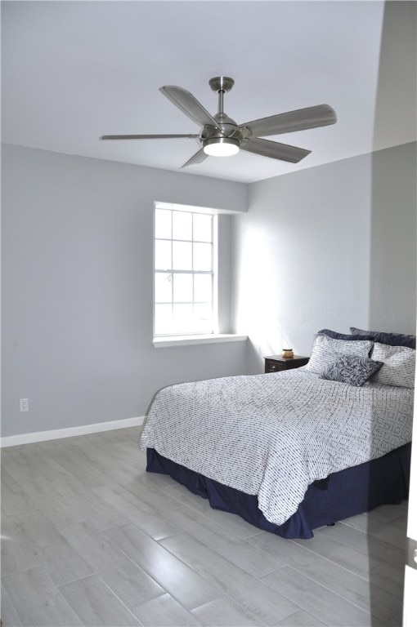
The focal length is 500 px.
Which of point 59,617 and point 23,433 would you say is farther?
point 23,433

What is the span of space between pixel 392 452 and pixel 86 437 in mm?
2836

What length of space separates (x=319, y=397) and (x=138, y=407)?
2.34 m

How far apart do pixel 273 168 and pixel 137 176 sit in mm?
1433

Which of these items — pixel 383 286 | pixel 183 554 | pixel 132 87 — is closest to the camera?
pixel 183 554

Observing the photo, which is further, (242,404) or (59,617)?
(242,404)

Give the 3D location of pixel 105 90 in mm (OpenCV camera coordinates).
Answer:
(-667, -1453, 3236)

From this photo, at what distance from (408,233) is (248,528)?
282 cm

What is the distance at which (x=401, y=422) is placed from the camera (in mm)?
3398

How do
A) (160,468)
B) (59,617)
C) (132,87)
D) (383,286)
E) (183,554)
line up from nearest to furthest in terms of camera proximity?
(59,617)
(183,554)
(132,87)
(160,468)
(383,286)

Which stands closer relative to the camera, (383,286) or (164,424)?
(164,424)

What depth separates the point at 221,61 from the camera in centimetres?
281

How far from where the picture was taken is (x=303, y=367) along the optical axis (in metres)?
4.74

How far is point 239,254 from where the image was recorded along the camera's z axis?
6.23 meters

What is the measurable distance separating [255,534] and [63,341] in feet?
8.86

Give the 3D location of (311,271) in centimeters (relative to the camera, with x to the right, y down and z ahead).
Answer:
(110, -45, 527)

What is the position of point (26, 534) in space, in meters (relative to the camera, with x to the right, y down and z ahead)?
(-1.06, 1.28, 2.89)

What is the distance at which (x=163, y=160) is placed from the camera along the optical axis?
4.96 m

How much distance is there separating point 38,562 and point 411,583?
7.26 feet

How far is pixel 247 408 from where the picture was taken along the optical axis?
3.27m

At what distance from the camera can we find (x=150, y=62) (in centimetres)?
283

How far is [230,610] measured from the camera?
2.21 meters

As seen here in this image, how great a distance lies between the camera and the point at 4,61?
2.84 m
